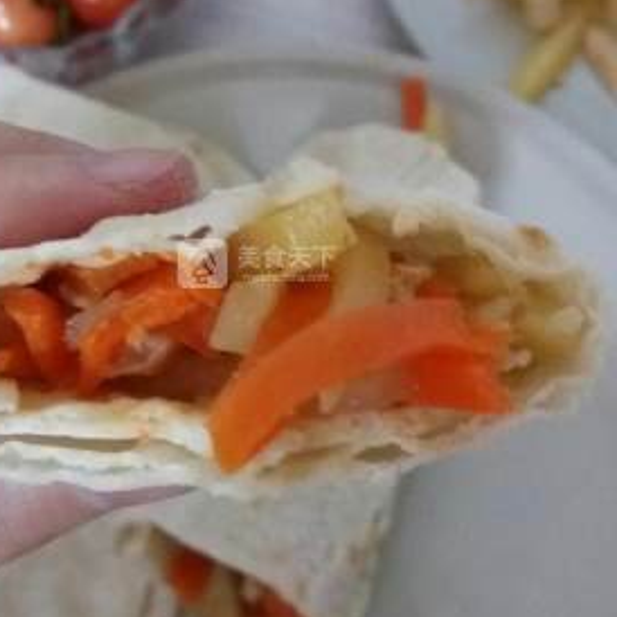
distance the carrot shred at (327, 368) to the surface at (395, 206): 0.027 metres.
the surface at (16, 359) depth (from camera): 0.316 metres.
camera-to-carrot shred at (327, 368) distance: 0.302 metres.
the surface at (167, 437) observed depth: 0.309 metres.
